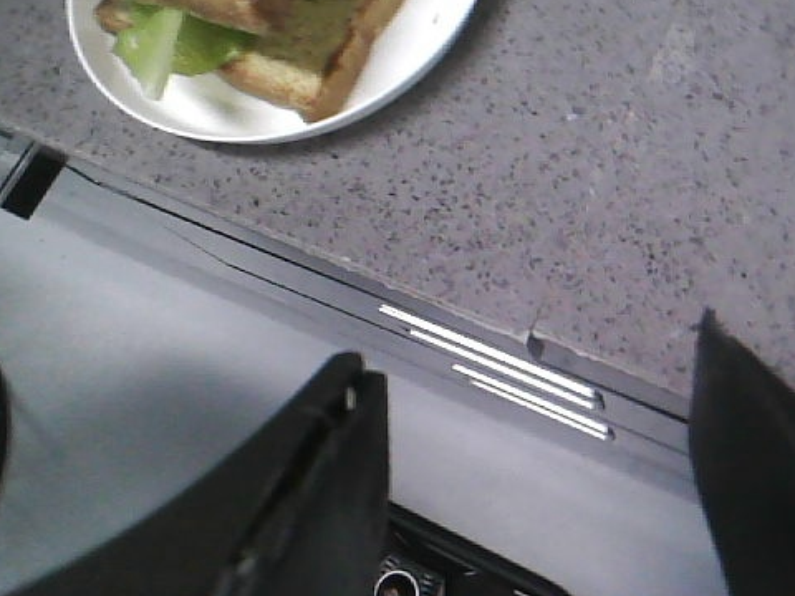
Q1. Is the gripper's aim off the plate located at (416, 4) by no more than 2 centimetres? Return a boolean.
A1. false

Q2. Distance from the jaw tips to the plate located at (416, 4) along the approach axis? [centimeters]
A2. around 24.8 centimetres

